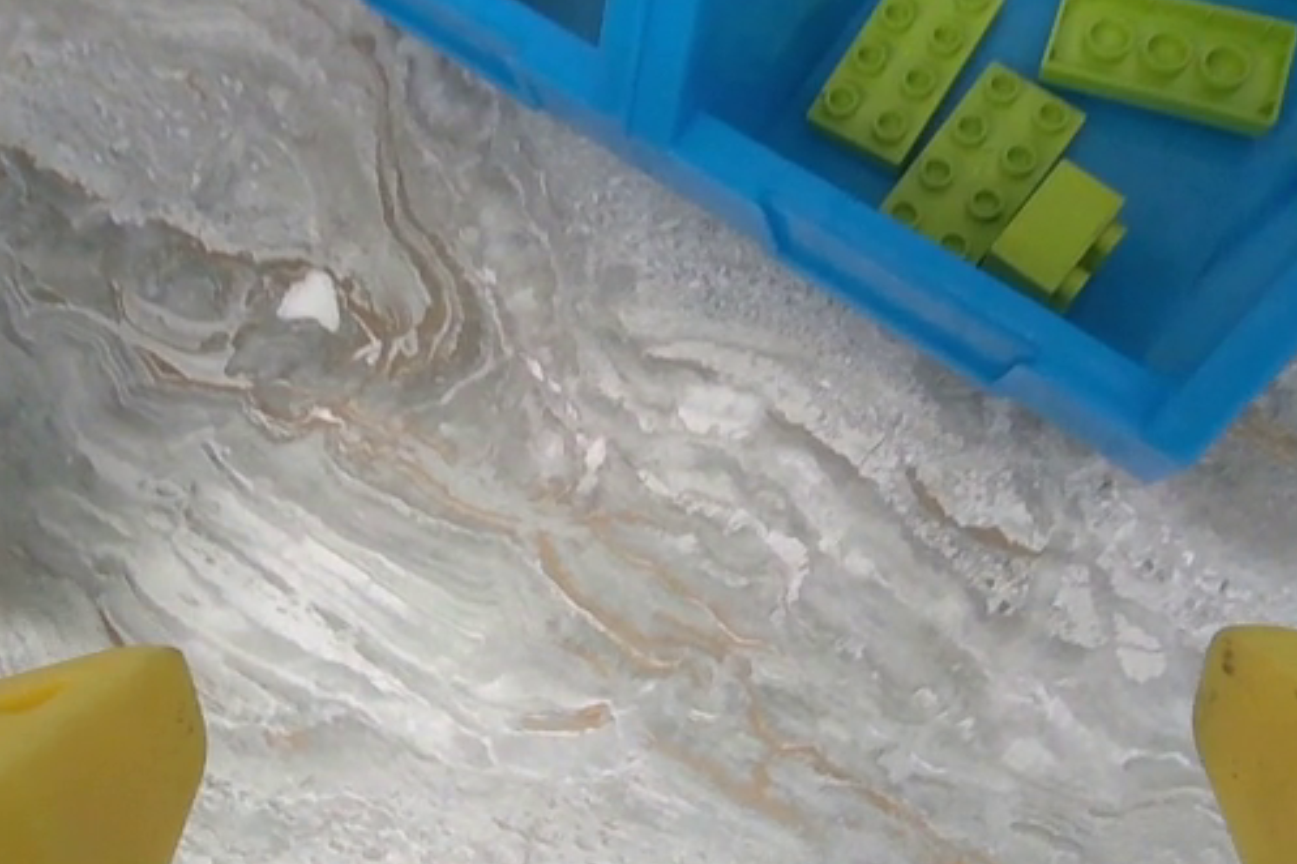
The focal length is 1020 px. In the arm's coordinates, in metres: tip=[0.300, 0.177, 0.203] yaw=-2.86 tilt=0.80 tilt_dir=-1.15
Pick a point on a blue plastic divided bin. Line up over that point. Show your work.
Blue plastic divided bin: at (687, 24)
Spot straight below the gripper: (803, 670)
Error right in the image ≈ -0.013 m
Error up in the image ≈ 0.139 m
Image right, in the arm's axes = (cos(yaw), sin(yaw)) = (cos(-2.86), sin(-2.86)) = (-0.961, -0.278)
Image up, in the arm's axes = (-sin(yaw), cos(yaw)) = (0.278, -0.961)
Move = error right * image right + error up * image up = -0.013 * (-0.961, -0.278) + 0.139 * (0.278, -0.961) = (0.051, -0.130) m
New position = tip + move = (0.300, 0.177) + (0.051, -0.130) = (0.351, 0.047) m
Distance to move = sqrt(0.051^2 + (-0.130)^2) = 0.140 m
Lined up before the move (within 0.02 m)? 0.140 >= 0.02, so no
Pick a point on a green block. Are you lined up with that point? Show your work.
Green block: at (1157, 50)
Spot straight below the gripper: (803, 670)
Error right in the image ≈ 0.112 m
Error up in the image ≈ 0.165 m
Image right, in the arm's axes = (cos(yaw), sin(yaw)) = (cos(-2.86), sin(-2.86)) = (-0.961, -0.278)
Image up, in the arm's axes = (-sin(yaw), cos(yaw)) = (0.278, -0.961)
Move = error right * image right + error up * image up = 0.112 * (-0.961, -0.278) + 0.165 * (0.278, -0.961) = (-0.062, -0.190) m
New position = tip + move = (0.300, 0.177) + (-0.062, -0.190) = (0.238, -0.013) m
Distance to move = sqrt((-0.062)^2 + (-0.190)^2) = 0.200 m
Lined up (within 0.02 m)? 0.200 >= 0.02, so no
